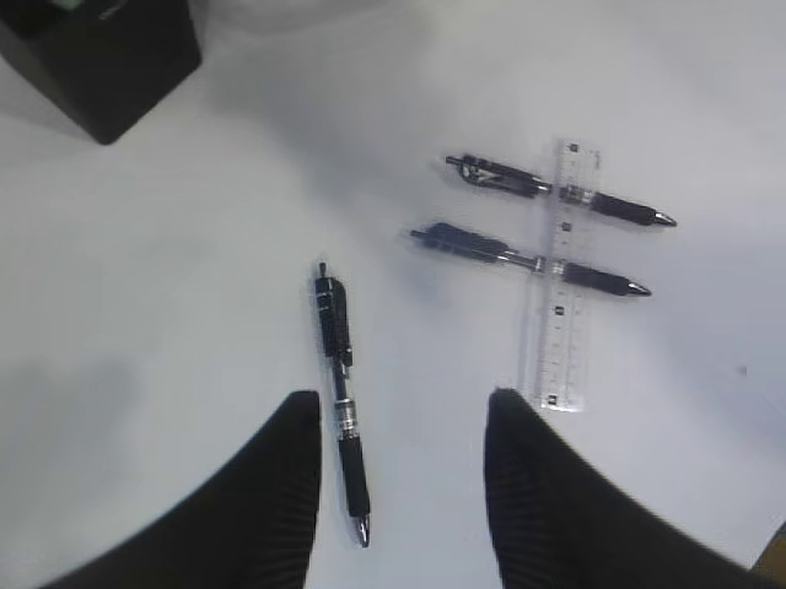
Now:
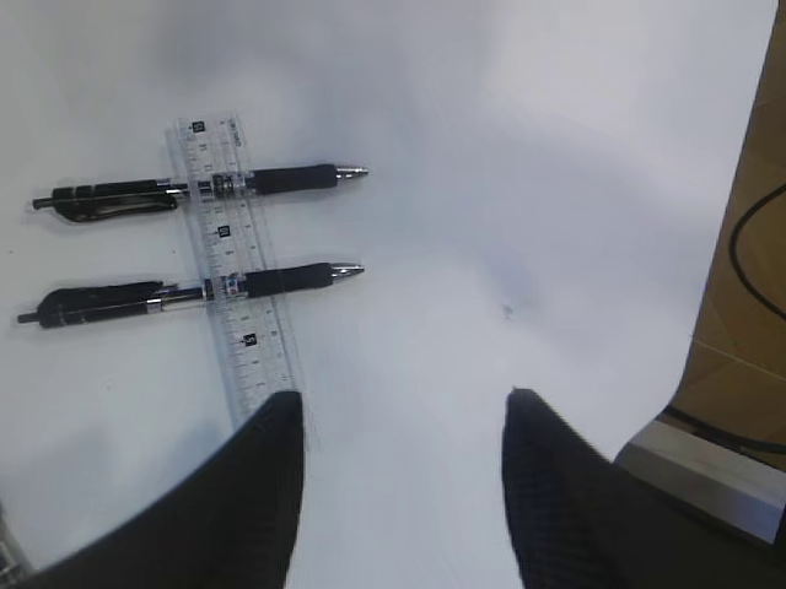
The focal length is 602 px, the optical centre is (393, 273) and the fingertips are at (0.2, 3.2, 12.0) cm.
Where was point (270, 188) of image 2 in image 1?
[605, 209]
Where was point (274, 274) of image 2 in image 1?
[588, 271]
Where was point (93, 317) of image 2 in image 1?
[458, 252]
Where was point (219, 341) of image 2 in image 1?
[538, 303]
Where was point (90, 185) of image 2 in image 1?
[488, 161]
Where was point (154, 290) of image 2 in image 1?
[503, 249]
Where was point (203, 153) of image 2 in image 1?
[570, 167]
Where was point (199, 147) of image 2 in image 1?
[569, 162]
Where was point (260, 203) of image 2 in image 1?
[595, 217]
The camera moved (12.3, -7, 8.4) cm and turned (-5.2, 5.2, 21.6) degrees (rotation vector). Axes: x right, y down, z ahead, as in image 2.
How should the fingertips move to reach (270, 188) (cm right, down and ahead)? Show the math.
In image 1: (605, 209)
Lens distortion: small
With the camera's turn undone = (605, 209) rotated by (5.2, -5.2, -21.6) degrees = (502, 93)
Parallax in x = 502 - 270 = 232 px
Pixels from centre = 502 - 393 = 109 px
Depth = (focal length * move right - pixels from centre * move ahead) / parallax = (602 * 12.3 - 109 * 8.4) / 232 = (7404.6 - 915.6) / 232 = 6489 / 232 = 28.0 cm
Right of the camera = (x - centre x) * depth / focal length = (270 - 393) * 28.0 / 602 = -5.7 cm
Down from the camera = (y - centre y) * depth / focal length = (188 - 273) * 28.0 / 602 = -4.0 cm
Offset = (right, down, depth) - fingertips = (-5.7, -4.0, 28.0) - (0.2, 3.2, 12.0) = (-5.9, -7.2, 16.0) cm
Between the fingers? no
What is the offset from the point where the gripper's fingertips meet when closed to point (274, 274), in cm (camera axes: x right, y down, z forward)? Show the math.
In image 1: (588, 271)
Lens distortion: small
With the camera's turn undone = (588, 271) rotated by (5.2, -5.2, -21.6) degrees = (508, 157)
Parallax in x = 508 - 274 = 234 px
Pixels from centre = 508 - 393 = 115 px
Depth = (focal length * move right - pixels from centre * move ahead) / parallax = (602 * 12.3 - 115 * 8.4) / 234 = (7404.6 - 966) / 234 = 6438.6 / 234 = 27.5 cm
Right of the camera = (x - centre x) * depth / focal length = (274 - 393) * 27.5 / 602 = -5.4 cm
Down from the camera = (y - centre y) * depth / focal length = (274 - 273) * 27.5 / 602 = 0.0 cm
Offset = (right, down, depth) - fingertips = (-5.4, 0.0, 27.5) - (0.2, 3.2, 12.0) = (-5.6, -3.2, 15.5) cm
Between the fingers? no
